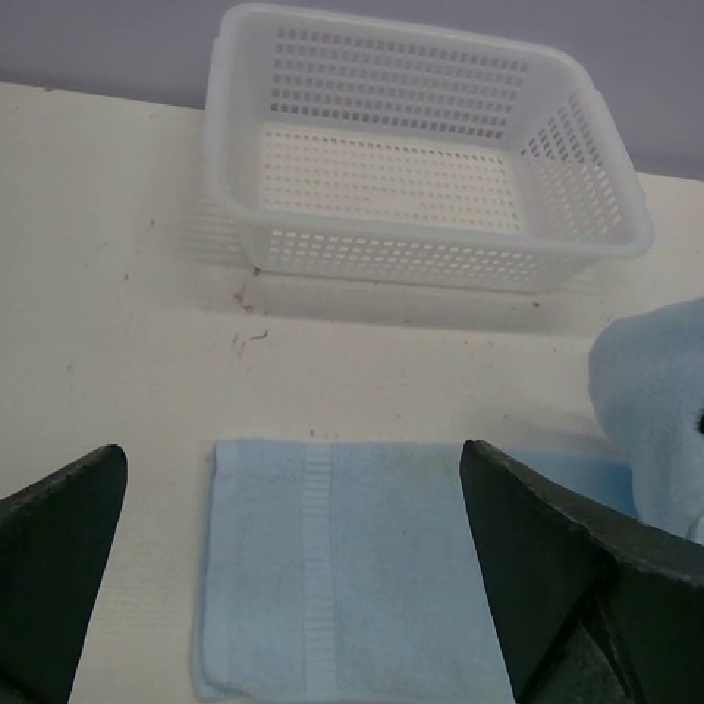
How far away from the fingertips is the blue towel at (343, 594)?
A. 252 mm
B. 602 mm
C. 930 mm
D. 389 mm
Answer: A
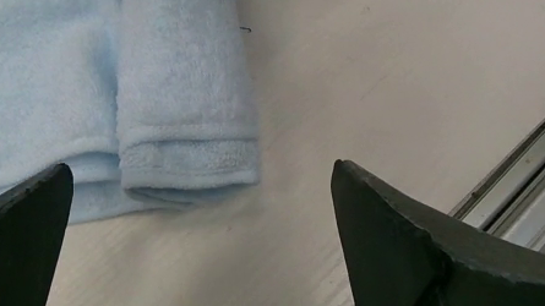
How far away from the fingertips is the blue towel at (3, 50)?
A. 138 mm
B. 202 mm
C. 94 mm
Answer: A
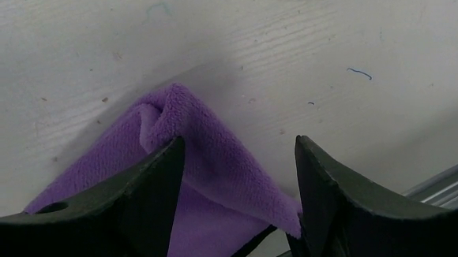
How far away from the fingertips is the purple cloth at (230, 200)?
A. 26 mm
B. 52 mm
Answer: B
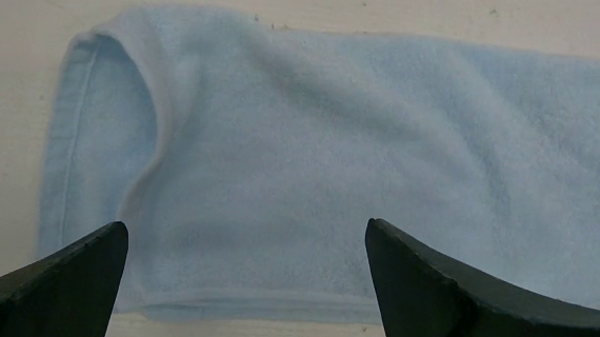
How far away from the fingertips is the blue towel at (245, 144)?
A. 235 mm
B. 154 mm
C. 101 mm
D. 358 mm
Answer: C
